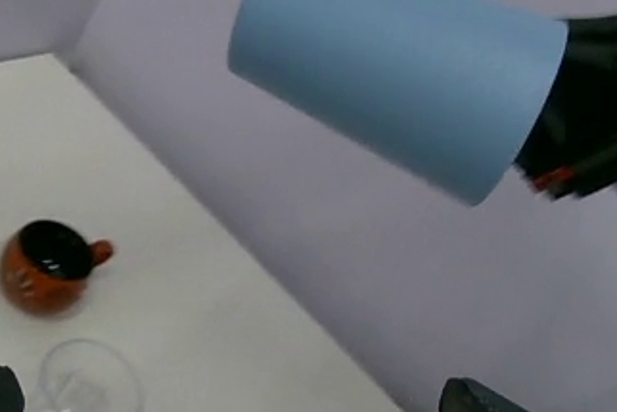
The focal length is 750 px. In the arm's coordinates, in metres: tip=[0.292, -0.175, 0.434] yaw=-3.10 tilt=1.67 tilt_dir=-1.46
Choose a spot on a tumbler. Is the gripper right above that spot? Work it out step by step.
Tumbler: at (393, 66)
Going straight down, the gripper lands: below the picture
Offset right in the picture ≈ 0.065 m
Offset up in the picture ≈ 0.193 m
Picture right, in the arm's axes = (cos(yaw), sin(yaw)) = (cos(-3.10), sin(-3.10)) = (-0.999, -0.042)
Picture up, in the arm's axes = (-sin(yaw), cos(yaw)) = (0.042, -0.999)
Move = offset right × picture right + offset up × picture up = 0.065 × (-0.999, -0.042) + 0.193 × (0.042, -0.999) = (-0.057, -0.196) m
Target = tip + move = (0.292, -0.175) + (-0.057, -0.196) = (0.235, -0.371) m
Length of the move = √((-0.057)² + (-0.196)²) = 0.204 m
Lined up (within 0.02 m)? 0.204 ≥ 0.02, so no
